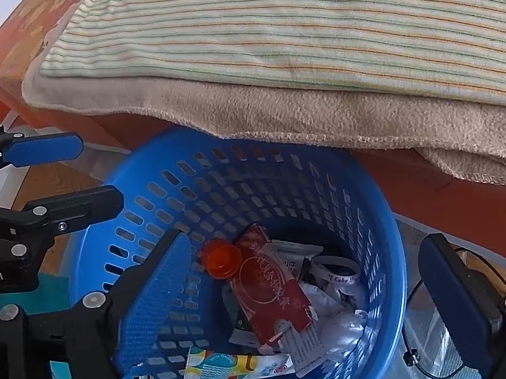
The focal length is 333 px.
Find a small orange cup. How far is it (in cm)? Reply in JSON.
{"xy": [221, 257], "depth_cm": 36.9}
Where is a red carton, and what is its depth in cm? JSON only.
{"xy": [268, 293], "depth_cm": 33.6}
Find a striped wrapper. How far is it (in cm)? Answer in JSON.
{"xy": [234, 363], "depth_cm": 24.9}
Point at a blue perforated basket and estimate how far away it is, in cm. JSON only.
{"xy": [169, 166], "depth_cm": 27.8}
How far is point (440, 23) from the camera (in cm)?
17.7
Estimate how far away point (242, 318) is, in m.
0.375
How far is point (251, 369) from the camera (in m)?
0.261
